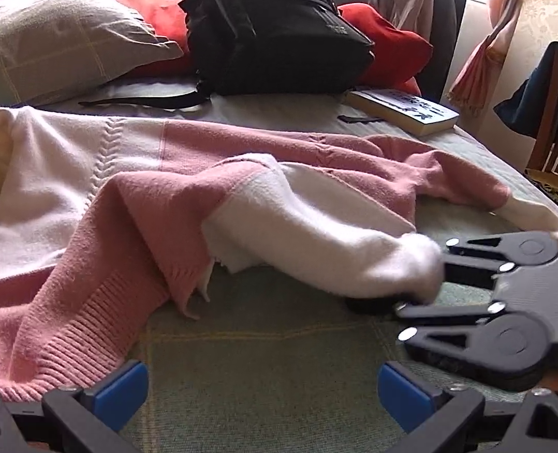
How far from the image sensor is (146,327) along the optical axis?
0.23 metres

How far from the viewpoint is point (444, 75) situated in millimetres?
1958

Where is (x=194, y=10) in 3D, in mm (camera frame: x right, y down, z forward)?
(-153, -418, 642)

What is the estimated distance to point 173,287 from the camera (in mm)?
231

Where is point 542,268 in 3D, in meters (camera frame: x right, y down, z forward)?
(0.169, 0.021, 0.205)

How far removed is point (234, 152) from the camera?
0.41 meters

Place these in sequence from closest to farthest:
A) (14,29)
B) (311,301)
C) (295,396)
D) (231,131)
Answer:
(295,396) → (311,301) → (231,131) → (14,29)

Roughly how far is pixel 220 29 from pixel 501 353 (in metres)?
0.63

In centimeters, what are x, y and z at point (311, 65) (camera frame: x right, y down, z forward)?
(6.3, -30.4, 68.2)

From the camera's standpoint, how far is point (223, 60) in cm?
61.1

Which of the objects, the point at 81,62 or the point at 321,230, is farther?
the point at 81,62

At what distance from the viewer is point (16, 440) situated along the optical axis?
0.190 feet

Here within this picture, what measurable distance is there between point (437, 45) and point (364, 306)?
6.802 ft

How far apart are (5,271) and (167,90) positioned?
0.50m

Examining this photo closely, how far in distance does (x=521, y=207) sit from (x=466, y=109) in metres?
1.84

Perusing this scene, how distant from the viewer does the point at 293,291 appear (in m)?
0.28

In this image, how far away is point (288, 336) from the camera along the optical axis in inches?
9.42

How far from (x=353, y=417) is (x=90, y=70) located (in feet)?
2.14

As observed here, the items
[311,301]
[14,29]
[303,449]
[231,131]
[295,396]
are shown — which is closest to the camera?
[303,449]

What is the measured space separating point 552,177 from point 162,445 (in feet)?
4.84

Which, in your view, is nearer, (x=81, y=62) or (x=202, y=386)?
(x=202, y=386)

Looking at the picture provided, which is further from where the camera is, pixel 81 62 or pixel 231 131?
pixel 81 62

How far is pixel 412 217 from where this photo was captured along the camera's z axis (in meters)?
0.38
